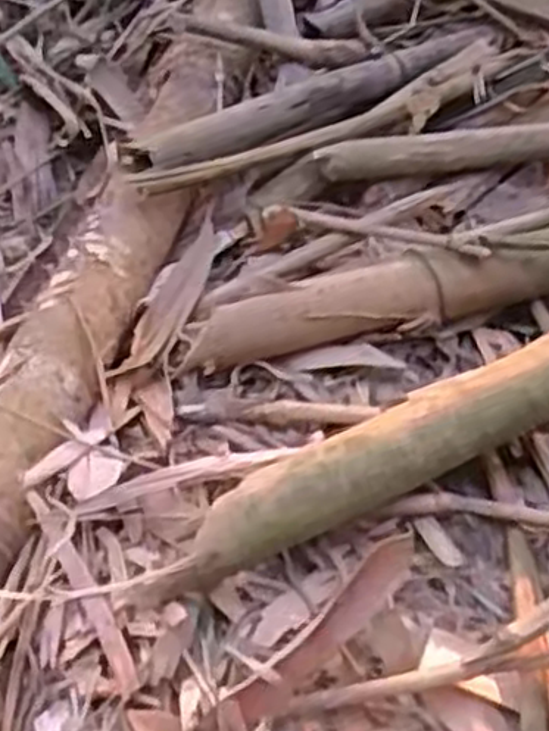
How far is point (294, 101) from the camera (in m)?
0.815
